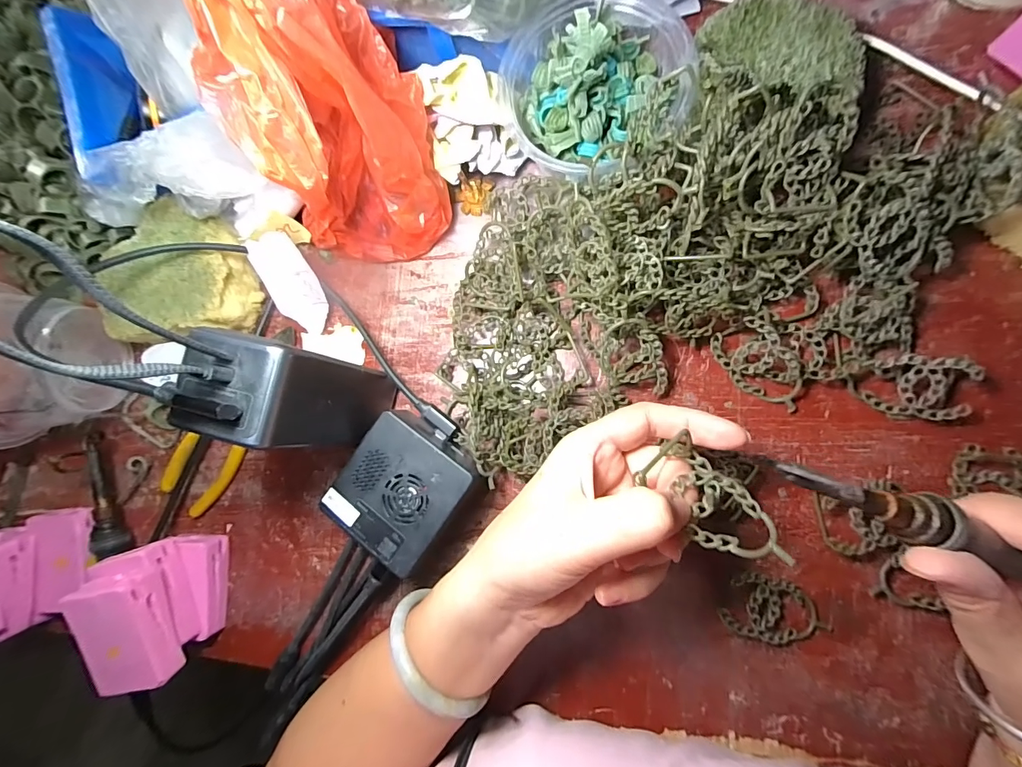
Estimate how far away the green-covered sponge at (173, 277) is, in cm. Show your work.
Endpoints: (96, 276), (258, 277)
Actual span: about 12.3 cm
Apparent span = sqrt((258 - 96)^2 + (277 - 276)^2) = 162 px
Focal length: about 430 px
Depth = focal length * actual span / apparent span = 430 * 12.3 / 162 = 32.6 cm
